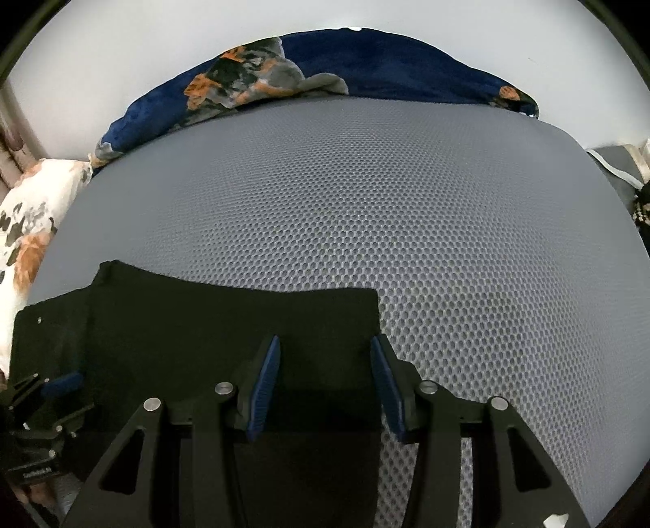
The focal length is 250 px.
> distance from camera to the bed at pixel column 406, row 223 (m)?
about 0.181 m
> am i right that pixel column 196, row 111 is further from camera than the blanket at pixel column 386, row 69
yes
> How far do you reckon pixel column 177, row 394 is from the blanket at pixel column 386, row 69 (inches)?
about 17.9 in
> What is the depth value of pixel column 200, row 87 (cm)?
about 30.6 cm
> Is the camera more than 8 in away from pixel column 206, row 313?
no
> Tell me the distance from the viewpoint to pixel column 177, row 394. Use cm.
about 12.8 cm
